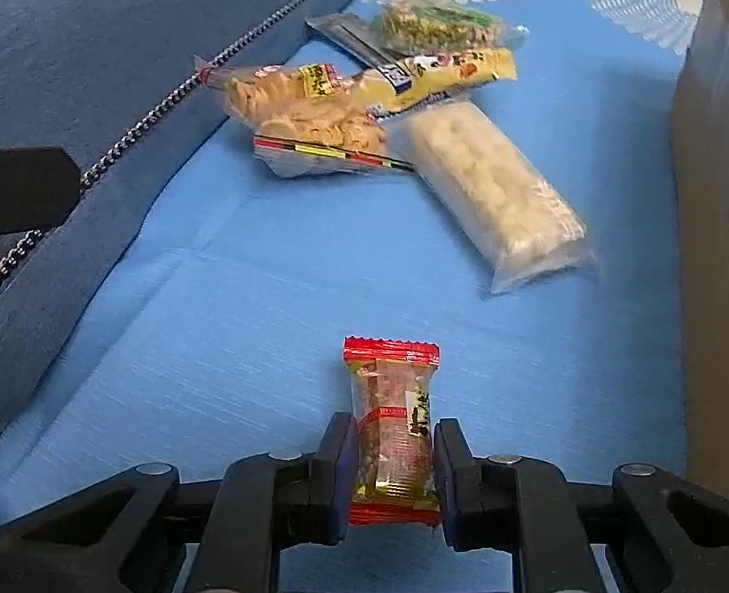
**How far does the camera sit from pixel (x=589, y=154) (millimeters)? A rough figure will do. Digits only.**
319

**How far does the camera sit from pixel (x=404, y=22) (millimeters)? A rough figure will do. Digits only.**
362

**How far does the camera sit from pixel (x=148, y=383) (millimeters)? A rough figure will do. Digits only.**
219

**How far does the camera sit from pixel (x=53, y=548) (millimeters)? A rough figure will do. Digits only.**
65

